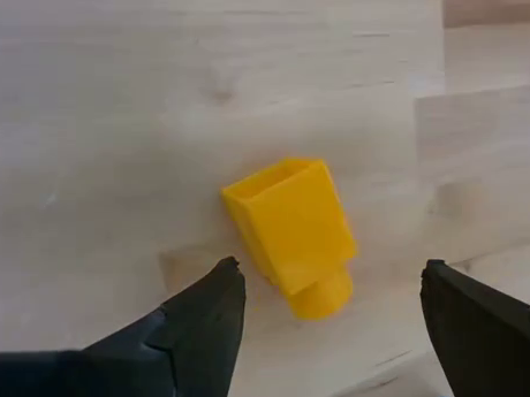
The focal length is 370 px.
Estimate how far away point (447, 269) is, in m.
0.098
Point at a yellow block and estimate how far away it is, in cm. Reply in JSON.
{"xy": [282, 203], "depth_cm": 11.8}
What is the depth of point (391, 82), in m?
0.165
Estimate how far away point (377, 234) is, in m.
0.175
